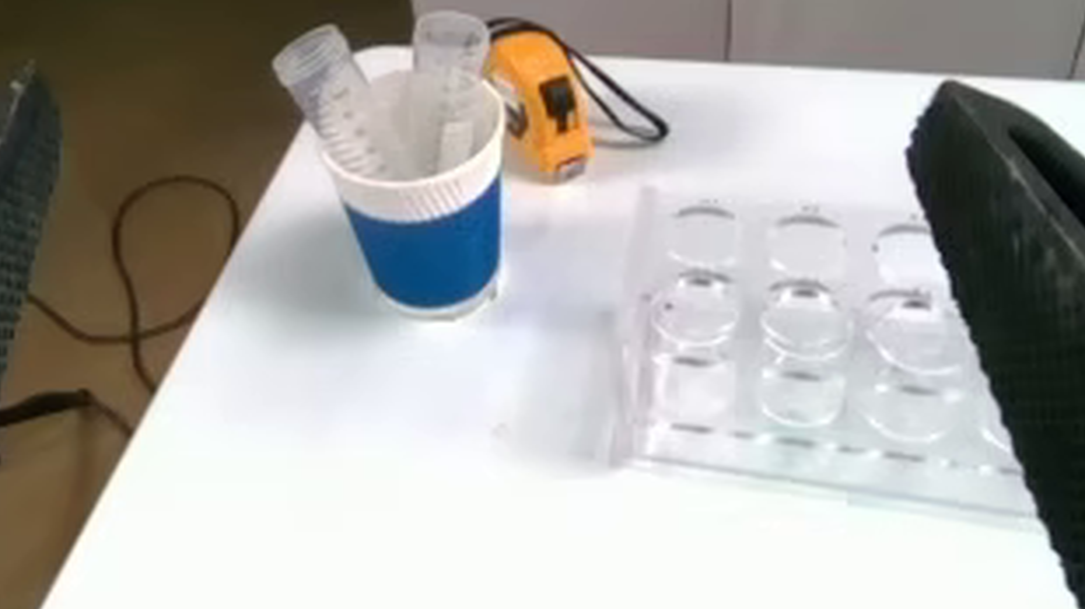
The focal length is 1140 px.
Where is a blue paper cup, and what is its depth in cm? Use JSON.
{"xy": [425, 222], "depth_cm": 45.5}
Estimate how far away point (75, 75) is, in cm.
208.9
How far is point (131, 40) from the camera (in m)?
2.135
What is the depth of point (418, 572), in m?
0.415
